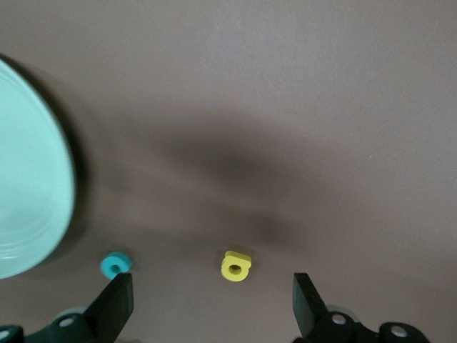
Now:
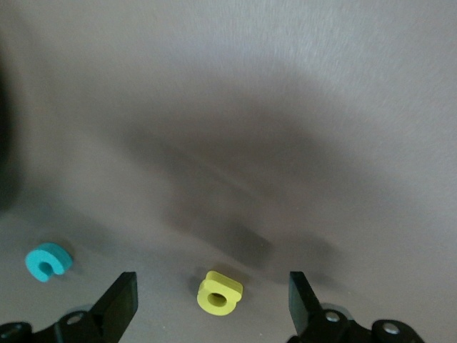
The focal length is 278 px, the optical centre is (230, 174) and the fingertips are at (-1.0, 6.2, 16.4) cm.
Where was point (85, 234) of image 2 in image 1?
[139, 240]
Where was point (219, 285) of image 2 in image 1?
[235, 258]
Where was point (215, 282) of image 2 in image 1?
[231, 257]
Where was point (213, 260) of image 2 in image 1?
[228, 243]
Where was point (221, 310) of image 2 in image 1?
[239, 277]
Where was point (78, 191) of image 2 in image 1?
[133, 210]
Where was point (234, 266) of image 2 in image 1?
[244, 244]
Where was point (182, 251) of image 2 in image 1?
[206, 240]
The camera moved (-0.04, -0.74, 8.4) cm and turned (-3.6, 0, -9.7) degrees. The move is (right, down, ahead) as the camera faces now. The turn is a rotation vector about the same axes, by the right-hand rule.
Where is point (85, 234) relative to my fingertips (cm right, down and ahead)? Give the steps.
Same point in image 1: (139, 240)
Lens distortion: small
Corrected for the turn = (139, 240) rotated by (3.6, 0, 9.7) degrees = (132, 206)
Parallax in x = 132 - 85 = 47 px
Pixels from centre = 132 - 230 = -98 px
Depth = (focal length * move right - pixels from centre * move ahead) / parallax = (278 * (-0.04) - (-98) * 8.4) / 47 = (-11.12 - (-823.2)) / 47 = 812.08 / 47 = 17.3 cm
Right of the camera = (x - centre x) * depth / focal length = (85 - 230) * 17.3 / 278 = -9.0 cm
Down from the camera = (y - centre y) * depth / focal length = (234 - 174) * 17.3 / 278 = 3.7 cm
From the fingertips = (right, down, depth) - fingertips = (-9.0, 3.7, 17.3) - (-1.0, 6.2, 16.4) = (-8.0, -2.5, 0.9) cm
Between the fingers? no
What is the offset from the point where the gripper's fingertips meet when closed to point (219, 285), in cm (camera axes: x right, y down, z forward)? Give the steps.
Same point in image 1: (235, 258)
Lens distortion: small
Corrected for the turn = (235, 258) rotated by (3.6, 0, 9.7) degrees = (222, 239)
Parallax in y = 239 - 285 = -46 px
Pixels from centre = 239 - 174 = 65 px
Depth = (focal length * move down - pixels from centre * move ahead) / parallax = (278 * (-0.74) - 65 * 8.4) / (-46) = (-205.72 - 546) / (-46) = -751.72 / (-46) = 16.3 cm
Right of the camera = (x - centre x) * depth / focal length = (219 - 230) * 16.3 / 278 = -0.6 cm
Down from the camera = (y - centre y) * depth / focal length = (285 - 174) * 16.3 / 278 = 6.5 cm
From the fingertips = (right, down, depth) - fingertips = (-0.6, 6.5, 16.3) - (-1.0, 6.2, 16.4) = (0.4, 0.3, -0.1) cm
Between the fingers? yes
